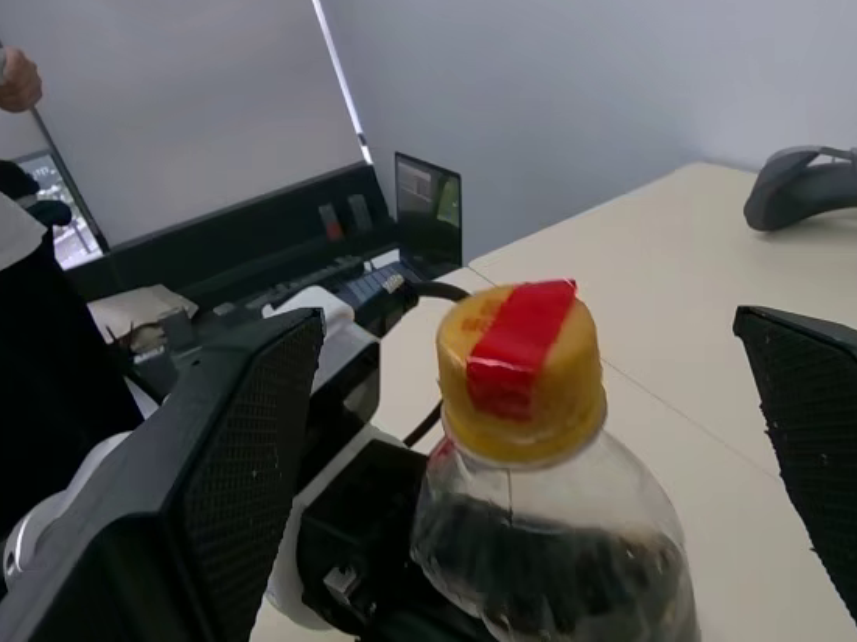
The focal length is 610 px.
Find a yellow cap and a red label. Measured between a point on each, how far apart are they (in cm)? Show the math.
Yellow cap: pixel (526, 401), depth ≈ 9.2 cm
Red label: pixel (504, 362), depth ≈ 9.1 cm
Difference in the image plane ≈ 0.7 cm
Depth difference = 9.2 - 9.1 = 0.1 cm
Straight-line distance = √(difference in the image plane² + depth difference²) = √(0.7² + 0.1²) = 0.7 cm
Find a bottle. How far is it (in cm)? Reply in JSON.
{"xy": [518, 451], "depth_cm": 9.8}
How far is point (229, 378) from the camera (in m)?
0.071
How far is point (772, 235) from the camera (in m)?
0.617
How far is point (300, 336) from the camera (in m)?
0.091
